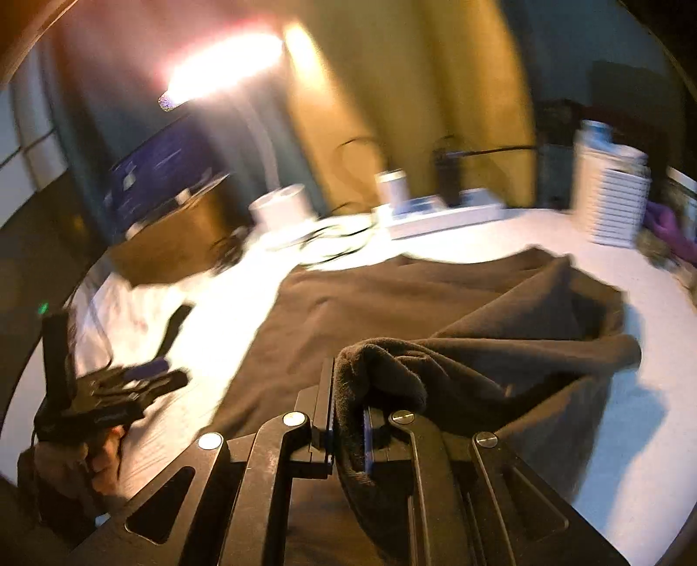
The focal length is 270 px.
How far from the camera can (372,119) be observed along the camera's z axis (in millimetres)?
318

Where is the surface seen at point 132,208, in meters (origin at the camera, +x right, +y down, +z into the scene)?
(-0.414, -0.171, 0.377)

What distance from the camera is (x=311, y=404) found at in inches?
3.36

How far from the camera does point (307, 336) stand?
265mm

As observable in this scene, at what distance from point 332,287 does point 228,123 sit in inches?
13.34

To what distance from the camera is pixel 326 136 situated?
1.152 feet

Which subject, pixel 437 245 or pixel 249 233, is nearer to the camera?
pixel 437 245

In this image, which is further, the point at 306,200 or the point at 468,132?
the point at 306,200

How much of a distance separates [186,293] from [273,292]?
0.647 ft

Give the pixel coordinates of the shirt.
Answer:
(479, 348)

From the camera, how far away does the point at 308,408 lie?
0.08 m

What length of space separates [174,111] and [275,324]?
1.547ft

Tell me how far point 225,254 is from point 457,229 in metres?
0.39

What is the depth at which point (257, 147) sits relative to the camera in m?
0.38

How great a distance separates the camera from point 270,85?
0.29m

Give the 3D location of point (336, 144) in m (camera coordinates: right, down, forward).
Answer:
(-0.014, -0.229, 0.357)

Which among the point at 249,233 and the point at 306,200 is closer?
the point at 306,200

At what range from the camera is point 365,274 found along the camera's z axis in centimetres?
30.5
